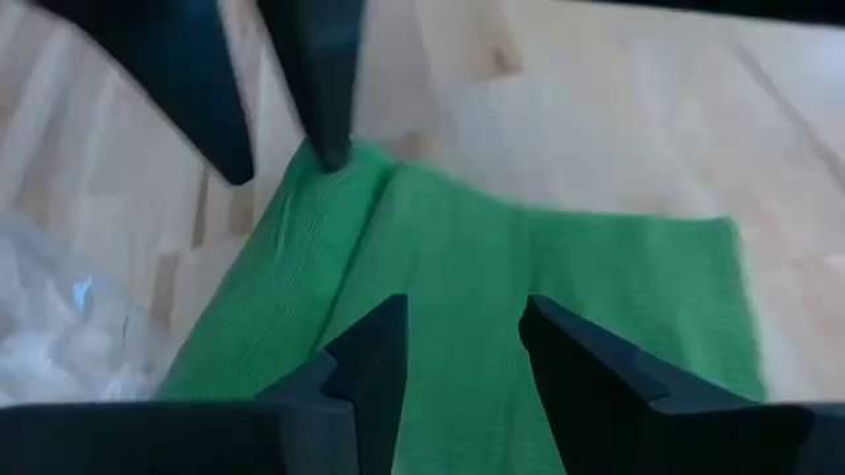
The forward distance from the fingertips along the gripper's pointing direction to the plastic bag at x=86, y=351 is 43 millimetres.
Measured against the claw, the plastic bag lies left.
